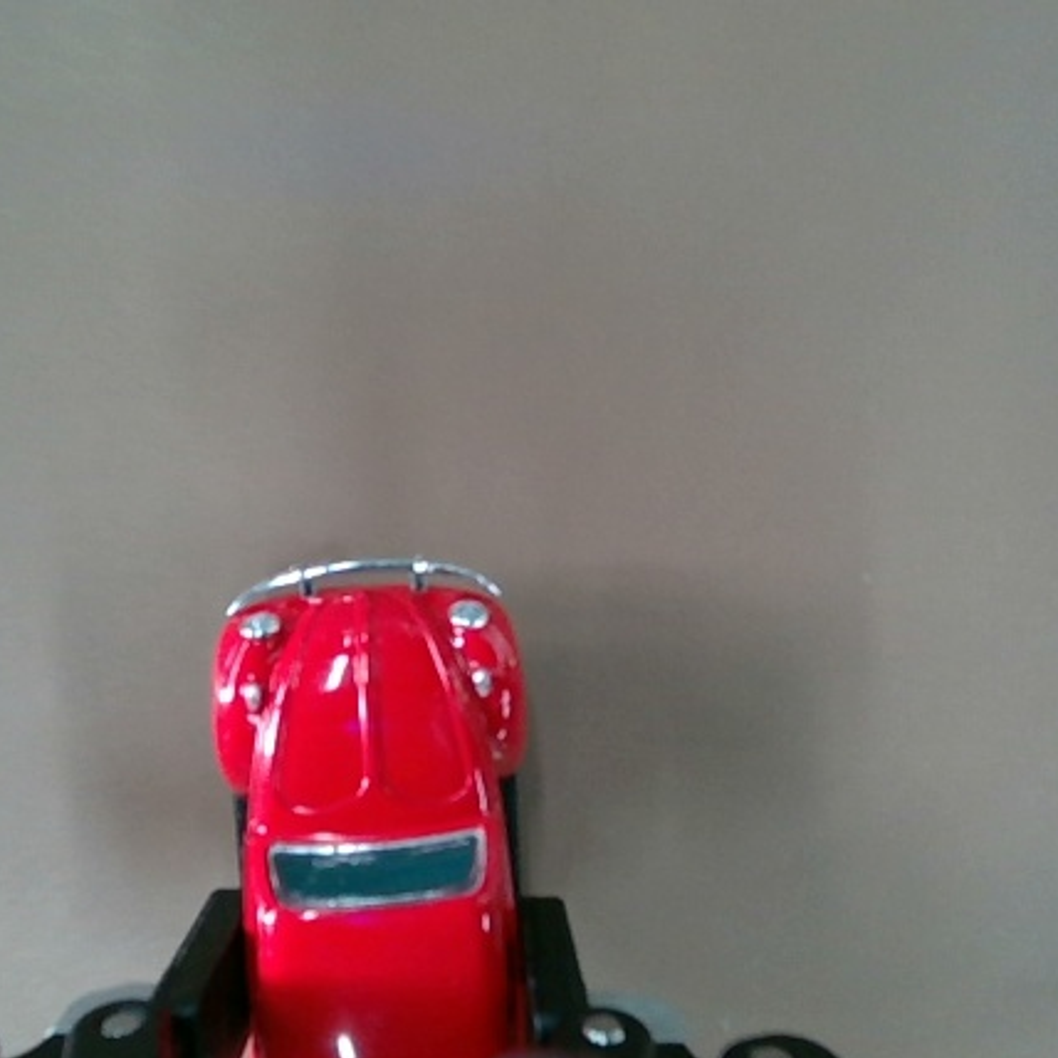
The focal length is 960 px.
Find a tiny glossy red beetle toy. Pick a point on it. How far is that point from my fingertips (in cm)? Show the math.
Where the fingertips would meet: at (390, 945), depth ≈ 16.4 cm
Tiny glossy red beetle toy: at (374, 891), depth ≈ 13.1 cm
Ahead = object depth - fingertip depth = 13.1 - 16.4 = -3.3 cm
Right of the fingertips ≈ 0.0 cm
Down from the fingertips ≈ -1.9 cm
Distance = sqrt(ahead^2 + right^2 + down^2) = sqrt((-3.3)^2 + 0.0^2 + (-1.9)^2) = 3.8 cm
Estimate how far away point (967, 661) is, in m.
0.196
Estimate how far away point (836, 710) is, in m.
0.193
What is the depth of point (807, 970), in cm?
19.4
